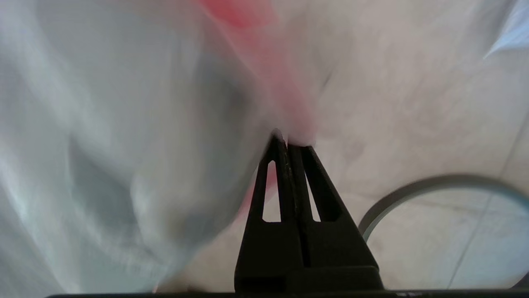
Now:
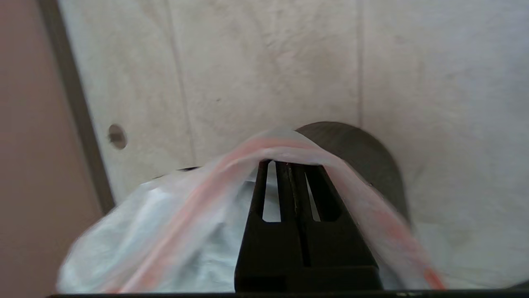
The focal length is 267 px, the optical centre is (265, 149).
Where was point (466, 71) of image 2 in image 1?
out of view
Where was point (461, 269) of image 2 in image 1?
[353, 183]
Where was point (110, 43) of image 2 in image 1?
out of view
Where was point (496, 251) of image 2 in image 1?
[382, 162]
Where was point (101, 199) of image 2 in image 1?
out of view
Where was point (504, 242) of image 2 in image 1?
[389, 153]
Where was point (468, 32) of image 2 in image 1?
out of view
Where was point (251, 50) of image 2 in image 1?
out of view
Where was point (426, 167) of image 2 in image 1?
[332, 77]
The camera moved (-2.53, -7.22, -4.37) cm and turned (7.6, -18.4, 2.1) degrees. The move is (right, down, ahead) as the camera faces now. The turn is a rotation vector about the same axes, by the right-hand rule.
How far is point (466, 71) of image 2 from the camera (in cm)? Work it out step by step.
Match in image 1: out of view, so can't triangulate
Estimated depth ≈ 28.5 cm
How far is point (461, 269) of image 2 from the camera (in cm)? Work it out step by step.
Match in image 1: (353, 183)
Lens distortion: small
Corrected for the turn = (353, 183) rotated by (-7.6, 18.4, -2.1) degrees = (471, 224)
Shift in y = 224 - 269 = -45 px
Pixels from centre = 224 - 149 = 75 px
Depth = (focal length · move down - pixels from centre · move ahead) / shift = (267 · (-7.22) - 75 · (-4.37)) / (-45) = (-1927.74 - (-327.75)) / (-45) = -1599.99 / (-45) = 35.6 cm
